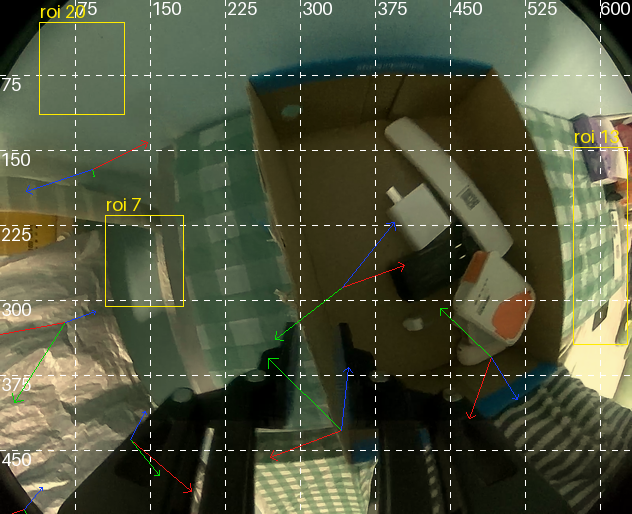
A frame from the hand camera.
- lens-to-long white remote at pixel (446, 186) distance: 20.5 cm
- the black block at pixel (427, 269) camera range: 20.2 cm
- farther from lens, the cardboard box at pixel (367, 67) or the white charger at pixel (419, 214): The white charger
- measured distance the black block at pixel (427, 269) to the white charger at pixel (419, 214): 5.4 cm
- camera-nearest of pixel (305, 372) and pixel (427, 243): Pixel (427, 243)
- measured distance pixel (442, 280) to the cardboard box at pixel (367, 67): 19.4 cm
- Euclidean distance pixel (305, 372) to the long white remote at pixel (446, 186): 24.8 cm
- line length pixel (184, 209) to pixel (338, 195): 17.6 cm
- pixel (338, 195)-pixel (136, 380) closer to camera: Pixel (338, 195)
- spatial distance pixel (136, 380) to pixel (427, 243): 49.2 cm
